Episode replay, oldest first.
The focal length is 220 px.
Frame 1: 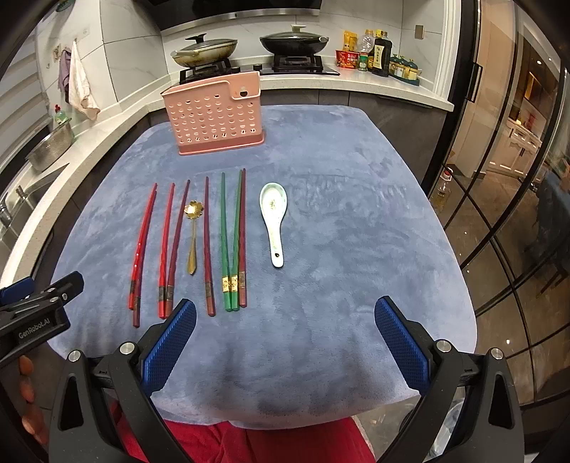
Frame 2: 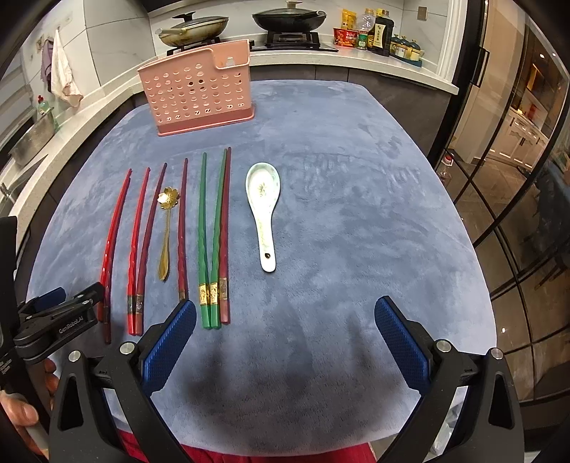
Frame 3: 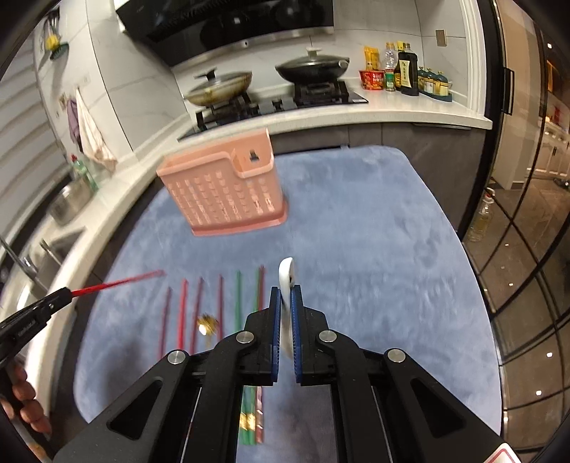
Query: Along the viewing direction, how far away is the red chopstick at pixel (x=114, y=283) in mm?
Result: 357mm
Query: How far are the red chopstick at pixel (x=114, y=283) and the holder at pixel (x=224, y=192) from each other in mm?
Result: 320mm
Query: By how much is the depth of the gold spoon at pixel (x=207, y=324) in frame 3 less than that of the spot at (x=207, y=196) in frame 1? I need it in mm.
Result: 67mm
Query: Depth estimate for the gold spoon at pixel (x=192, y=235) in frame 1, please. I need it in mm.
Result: 277mm
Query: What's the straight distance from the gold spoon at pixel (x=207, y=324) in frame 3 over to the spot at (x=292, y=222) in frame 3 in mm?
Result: 207mm
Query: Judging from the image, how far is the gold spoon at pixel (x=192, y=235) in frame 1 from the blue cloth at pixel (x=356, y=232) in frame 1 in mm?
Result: 215mm
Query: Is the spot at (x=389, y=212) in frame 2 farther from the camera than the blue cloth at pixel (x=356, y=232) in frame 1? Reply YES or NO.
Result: NO
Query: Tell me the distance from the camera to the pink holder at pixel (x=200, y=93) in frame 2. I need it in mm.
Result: 275mm
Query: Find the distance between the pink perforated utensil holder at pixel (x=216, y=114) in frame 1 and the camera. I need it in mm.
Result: 343mm
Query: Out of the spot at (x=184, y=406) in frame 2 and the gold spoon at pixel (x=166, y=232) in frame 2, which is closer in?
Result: the spot at (x=184, y=406) in frame 2
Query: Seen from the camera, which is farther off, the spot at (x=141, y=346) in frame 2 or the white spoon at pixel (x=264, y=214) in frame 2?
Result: the white spoon at pixel (x=264, y=214) in frame 2
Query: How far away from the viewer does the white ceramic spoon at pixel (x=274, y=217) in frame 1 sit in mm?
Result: 282mm
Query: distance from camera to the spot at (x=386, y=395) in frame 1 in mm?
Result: 153mm
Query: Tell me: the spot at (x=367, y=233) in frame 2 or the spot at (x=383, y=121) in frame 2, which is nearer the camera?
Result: the spot at (x=367, y=233) in frame 2
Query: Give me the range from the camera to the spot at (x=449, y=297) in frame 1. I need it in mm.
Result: 209mm
